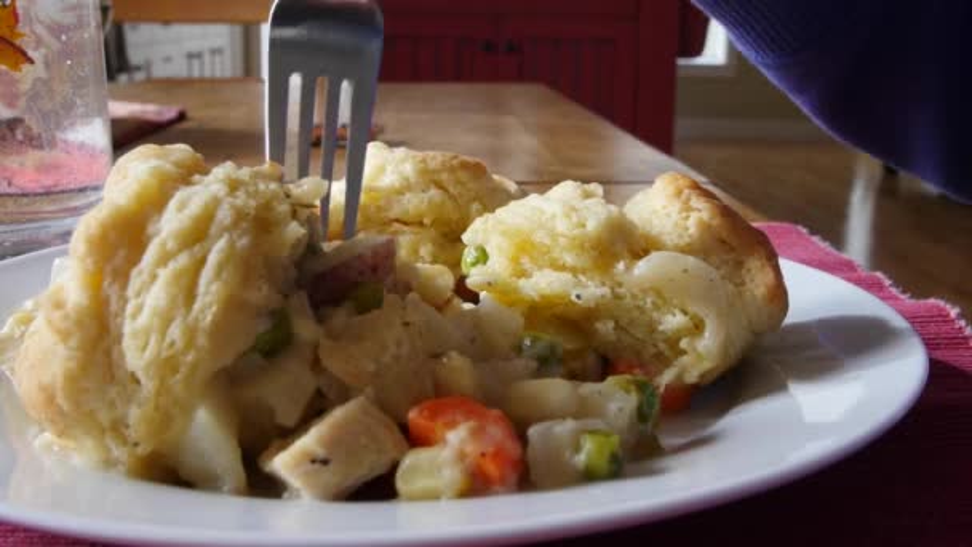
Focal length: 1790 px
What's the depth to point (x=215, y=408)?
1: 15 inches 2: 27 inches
1
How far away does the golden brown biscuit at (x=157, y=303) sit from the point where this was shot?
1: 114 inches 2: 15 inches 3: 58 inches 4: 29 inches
2
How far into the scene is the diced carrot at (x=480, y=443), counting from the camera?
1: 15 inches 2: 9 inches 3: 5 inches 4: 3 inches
1
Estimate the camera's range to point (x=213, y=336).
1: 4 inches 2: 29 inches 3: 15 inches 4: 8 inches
3
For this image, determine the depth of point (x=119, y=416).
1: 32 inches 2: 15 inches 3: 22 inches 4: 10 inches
2
